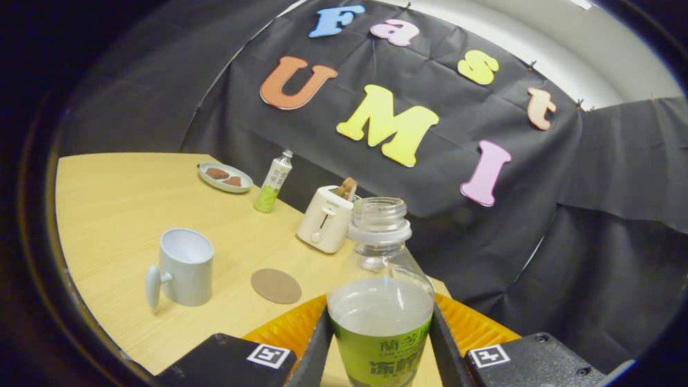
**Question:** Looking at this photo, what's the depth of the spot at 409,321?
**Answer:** Depth: 8.8 cm.

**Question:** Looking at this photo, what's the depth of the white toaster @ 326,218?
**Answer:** Depth: 54.5 cm.

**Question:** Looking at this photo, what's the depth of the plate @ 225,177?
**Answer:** Depth: 71.3 cm.

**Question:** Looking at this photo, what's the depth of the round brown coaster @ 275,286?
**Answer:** Depth: 36.4 cm.

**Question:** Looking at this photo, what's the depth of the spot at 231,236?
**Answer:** Depth: 45.2 cm.

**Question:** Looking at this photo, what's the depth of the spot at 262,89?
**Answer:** Depth: 84.5 cm.

